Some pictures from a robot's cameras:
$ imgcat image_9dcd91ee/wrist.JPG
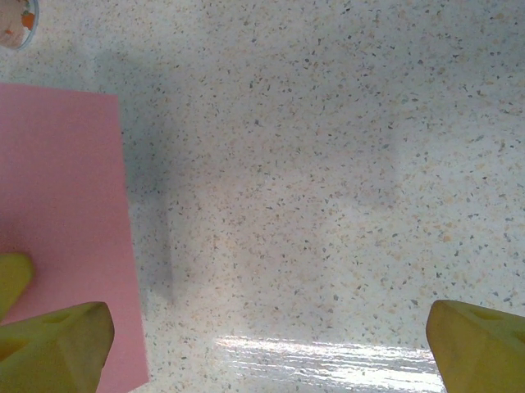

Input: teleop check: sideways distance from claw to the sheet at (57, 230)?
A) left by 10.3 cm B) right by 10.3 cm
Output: A) left by 10.3 cm
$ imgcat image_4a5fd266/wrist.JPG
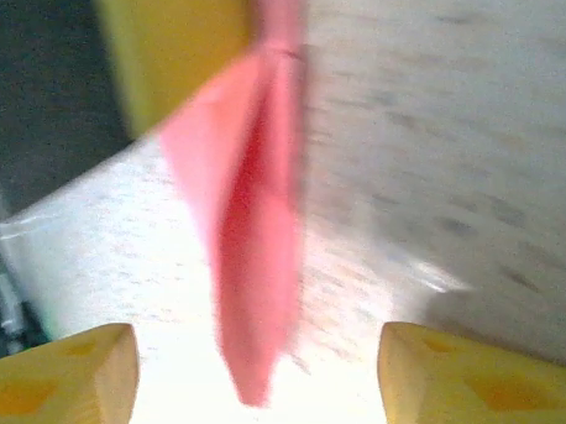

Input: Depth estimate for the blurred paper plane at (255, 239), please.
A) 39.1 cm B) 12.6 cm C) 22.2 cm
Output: B) 12.6 cm
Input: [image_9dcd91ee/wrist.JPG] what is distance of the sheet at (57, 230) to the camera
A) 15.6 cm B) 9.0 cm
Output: A) 15.6 cm
